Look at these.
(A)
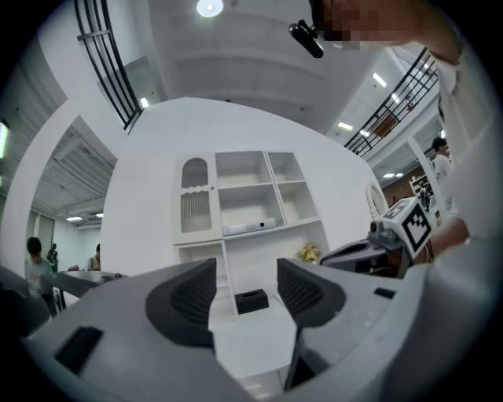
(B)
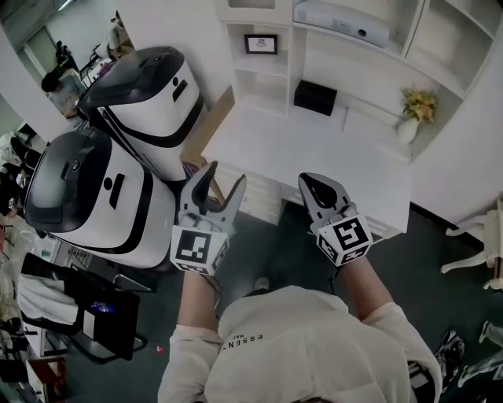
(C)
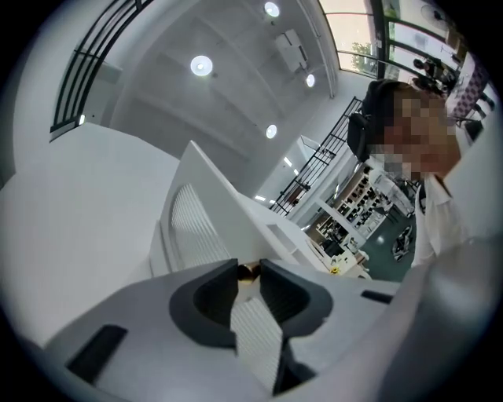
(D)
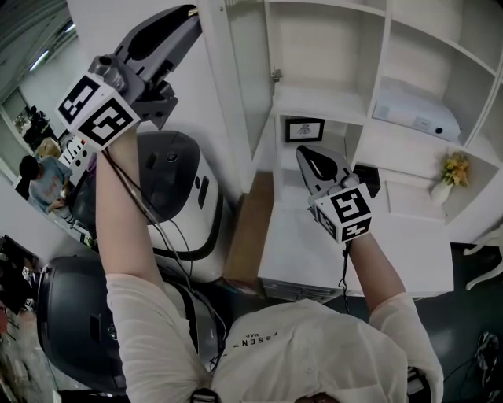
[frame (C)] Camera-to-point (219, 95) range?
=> It's roughly 321.2 cm from the lens.
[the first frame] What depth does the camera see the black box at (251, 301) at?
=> Approximately 61.9 cm.
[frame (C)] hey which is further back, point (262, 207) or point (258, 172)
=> Looks like point (258, 172).
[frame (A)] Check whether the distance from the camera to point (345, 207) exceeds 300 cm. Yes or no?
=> no
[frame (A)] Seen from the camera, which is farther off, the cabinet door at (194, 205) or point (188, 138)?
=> Looks like point (188, 138).
